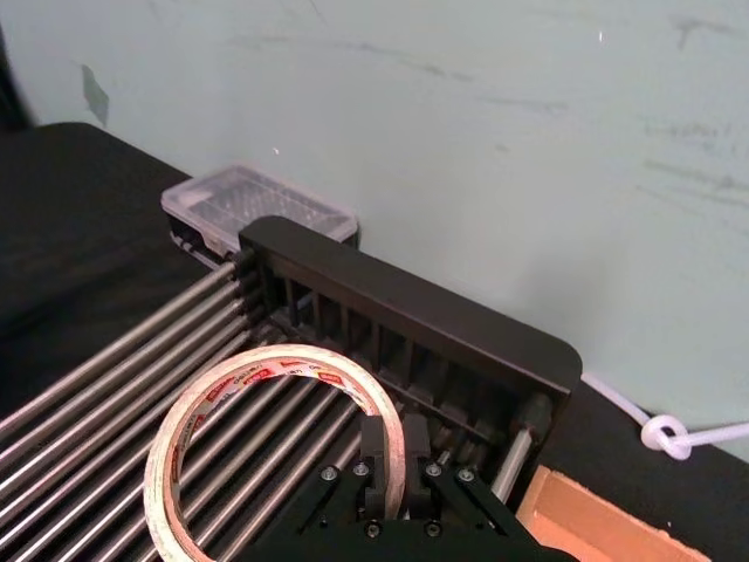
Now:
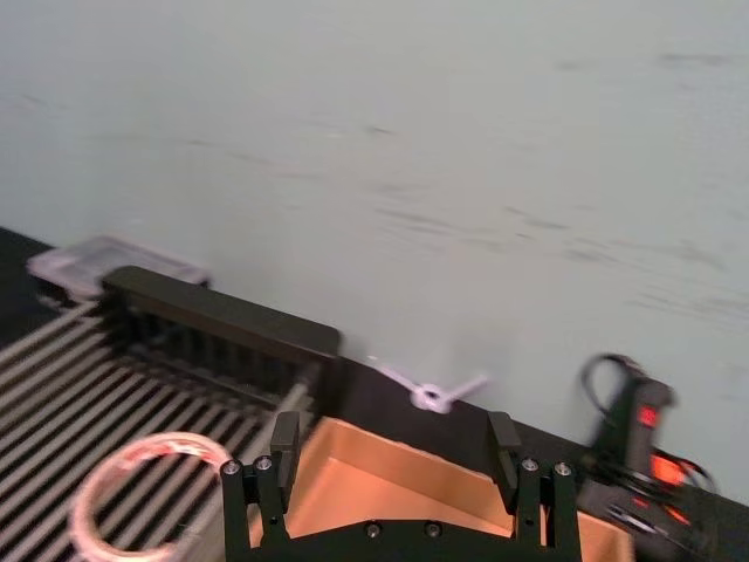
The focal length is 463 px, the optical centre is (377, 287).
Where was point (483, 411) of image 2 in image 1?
[746, 466]
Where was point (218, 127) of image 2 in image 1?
[401, 22]
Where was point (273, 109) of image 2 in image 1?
out of view
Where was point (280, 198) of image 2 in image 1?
[481, 133]
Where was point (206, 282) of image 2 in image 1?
[355, 237]
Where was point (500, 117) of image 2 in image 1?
out of view
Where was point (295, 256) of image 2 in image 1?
[487, 216]
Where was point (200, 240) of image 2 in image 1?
[354, 181]
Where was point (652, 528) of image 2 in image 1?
out of view
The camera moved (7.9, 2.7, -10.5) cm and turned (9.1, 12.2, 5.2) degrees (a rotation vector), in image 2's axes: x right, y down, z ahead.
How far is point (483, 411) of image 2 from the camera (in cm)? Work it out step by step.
Same point in image 1: (746, 466)
Lens distortion: small
Without the rotation = (746, 466) rotated by (-9.1, -12.2, -5.2) degrees = (640, 496)
Shift in x = 640 − 483 = 157 px
Pixels from centre = 640 − 377 = 263 px
Depth = (focal length × move right − pixels from centre × move ahead) / shift = (463 × 7.9 − 263 × (-10.5)) / 157 = (3657.7 − (-2761.5)) / 157 = 6419.2 / 157 = 40.9 cm
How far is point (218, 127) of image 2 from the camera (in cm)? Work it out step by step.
Same point in image 1: (401, 22)
Lens distortion: small
Without the rotation = (401, 22) rotated by (-9.1, -12.2, -5.2) degrees = (284, 112)
Shift in x = 284 − 218 = 66 px
Pixels from centre = 284 − 377 = -93 px
Depth = (focal length × move right − pixels from centre × move ahead) / shift = (463 × 7.9 − (-93) × (-10.5)) / 66 = (3657.7 − 976.5) / 66 = 2681.2 / 66 = 40.6 cm
